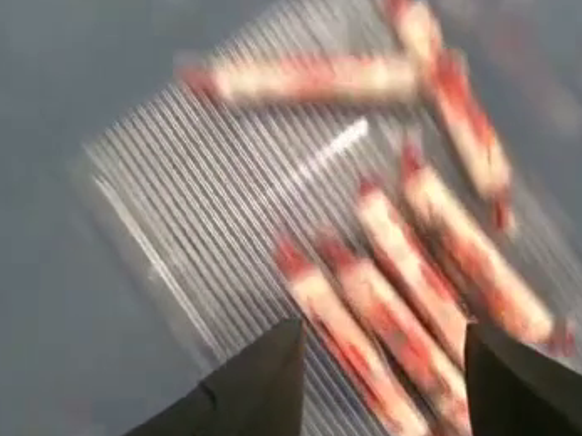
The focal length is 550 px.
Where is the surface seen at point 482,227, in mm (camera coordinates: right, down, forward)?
(63, 3, 175)

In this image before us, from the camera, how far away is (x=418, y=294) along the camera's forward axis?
170 mm

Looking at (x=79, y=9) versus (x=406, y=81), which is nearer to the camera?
(x=406, y=81)

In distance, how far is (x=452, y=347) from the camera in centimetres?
16.6

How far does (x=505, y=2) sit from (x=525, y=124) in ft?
0.14

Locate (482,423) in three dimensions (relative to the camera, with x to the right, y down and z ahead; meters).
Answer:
(0.033, 0.036, 0.090)

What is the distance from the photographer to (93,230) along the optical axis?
0.19 meters

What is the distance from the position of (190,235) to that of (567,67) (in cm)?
14.1

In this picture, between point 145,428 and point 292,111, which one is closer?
point 145,428

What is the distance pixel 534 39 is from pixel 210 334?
0.490 ft

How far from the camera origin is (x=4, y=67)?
0.20 meters

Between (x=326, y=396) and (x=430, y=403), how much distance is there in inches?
1.35

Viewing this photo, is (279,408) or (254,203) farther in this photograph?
(254,203)

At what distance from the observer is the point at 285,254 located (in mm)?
184

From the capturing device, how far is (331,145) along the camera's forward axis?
0.19 m

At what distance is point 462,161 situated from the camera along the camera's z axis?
17.5 cm

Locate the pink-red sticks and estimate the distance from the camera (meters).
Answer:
[421,284], 0.170 meters

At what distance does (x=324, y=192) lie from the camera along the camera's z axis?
0.608ft
